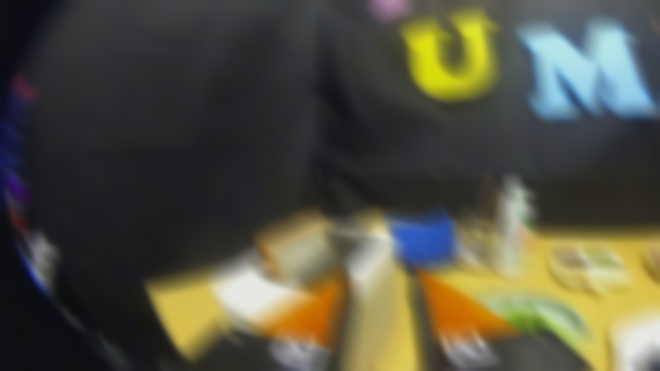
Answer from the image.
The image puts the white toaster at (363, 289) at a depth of nineteen centimetres.
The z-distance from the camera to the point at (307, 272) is twenty-three centimetres.
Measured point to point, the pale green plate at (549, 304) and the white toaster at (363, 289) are twenty-nine centimetres apart.
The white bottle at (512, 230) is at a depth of thirty-seven centimetres.
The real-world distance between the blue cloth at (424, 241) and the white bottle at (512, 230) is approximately seventeen centimetres.
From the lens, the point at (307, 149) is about one hundred eight centimetres away.
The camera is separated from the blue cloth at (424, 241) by forty-eight centimetres.
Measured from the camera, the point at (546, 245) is forty-five centimetres away.
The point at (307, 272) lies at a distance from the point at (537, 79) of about seventy-three centimetres.
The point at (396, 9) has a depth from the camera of seventy-seven centimetres.
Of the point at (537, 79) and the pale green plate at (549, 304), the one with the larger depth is the point at (537, 79).
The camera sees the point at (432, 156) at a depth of seventy-four centimetres.
